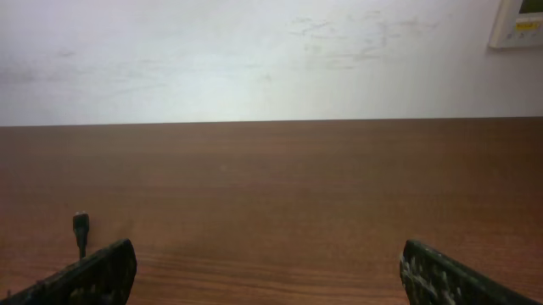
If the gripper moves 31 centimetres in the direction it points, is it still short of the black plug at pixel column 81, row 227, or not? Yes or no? no
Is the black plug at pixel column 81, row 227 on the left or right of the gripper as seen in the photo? left
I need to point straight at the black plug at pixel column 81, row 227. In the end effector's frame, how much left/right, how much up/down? 22.6 centimetres left, 14.8 centimetres down
